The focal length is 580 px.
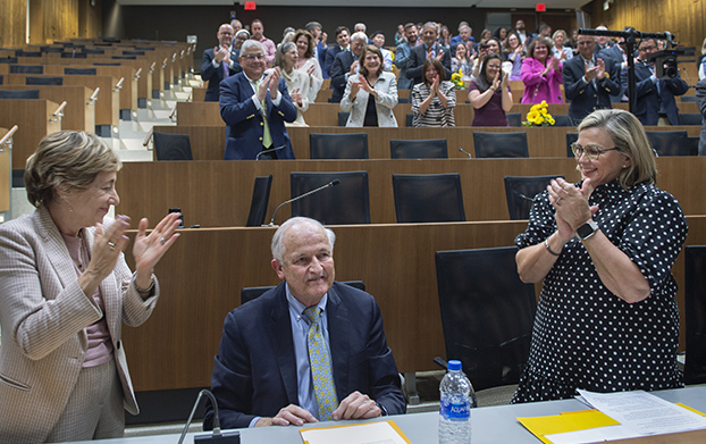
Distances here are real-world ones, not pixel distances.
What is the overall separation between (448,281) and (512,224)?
0.60 meters

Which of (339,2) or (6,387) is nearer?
(6,387)

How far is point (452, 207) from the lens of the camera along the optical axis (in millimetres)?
2957

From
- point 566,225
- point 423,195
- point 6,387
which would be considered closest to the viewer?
point 6,387

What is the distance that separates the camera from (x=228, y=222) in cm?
306

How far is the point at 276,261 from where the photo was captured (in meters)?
1.50

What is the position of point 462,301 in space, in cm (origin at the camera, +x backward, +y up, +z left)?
(-176, -24, -33)

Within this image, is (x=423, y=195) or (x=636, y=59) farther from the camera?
(x=636, y=59)

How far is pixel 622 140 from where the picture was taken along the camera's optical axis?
57.7 inches

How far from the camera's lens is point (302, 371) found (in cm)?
140

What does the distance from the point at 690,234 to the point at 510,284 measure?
0.99m

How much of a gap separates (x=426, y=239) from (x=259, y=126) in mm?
1702

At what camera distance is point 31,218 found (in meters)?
1.25

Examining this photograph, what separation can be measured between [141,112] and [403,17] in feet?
33.2

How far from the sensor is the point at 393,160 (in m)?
3.28

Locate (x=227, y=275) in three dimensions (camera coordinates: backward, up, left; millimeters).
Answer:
(-2054, -190, 447)

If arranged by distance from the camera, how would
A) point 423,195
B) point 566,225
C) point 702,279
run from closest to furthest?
point 566,225, point 702,279, point 423,195

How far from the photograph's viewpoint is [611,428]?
1.11m

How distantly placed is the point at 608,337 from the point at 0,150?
3.61 meters

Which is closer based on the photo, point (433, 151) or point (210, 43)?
point (433, 151)

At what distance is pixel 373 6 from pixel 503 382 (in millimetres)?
15216

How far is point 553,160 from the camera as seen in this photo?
3.34 m

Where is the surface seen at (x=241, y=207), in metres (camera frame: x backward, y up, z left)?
(-3.11, 0.08, 0.60)
